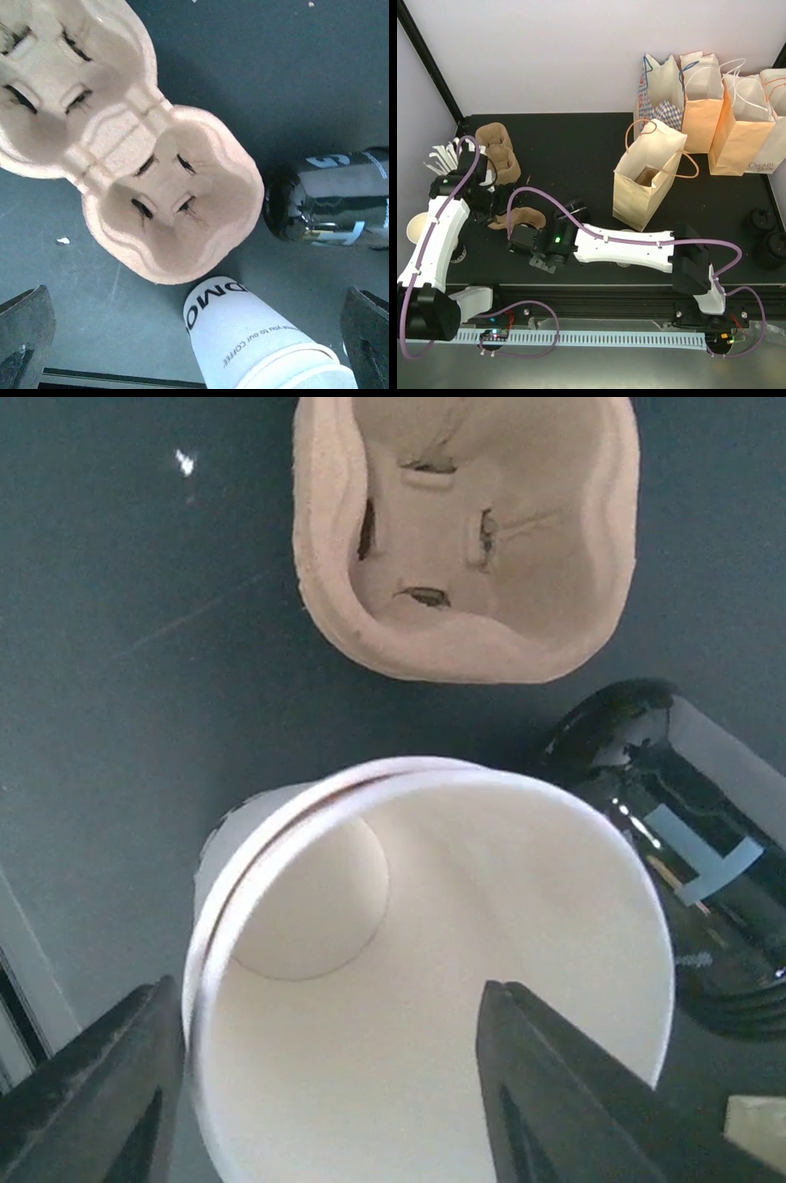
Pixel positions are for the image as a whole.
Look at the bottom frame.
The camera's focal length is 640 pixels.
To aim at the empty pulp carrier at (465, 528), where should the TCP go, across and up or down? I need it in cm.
5 cm to the right, then 6 cm up
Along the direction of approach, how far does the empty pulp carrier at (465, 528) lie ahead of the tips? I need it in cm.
17 cm
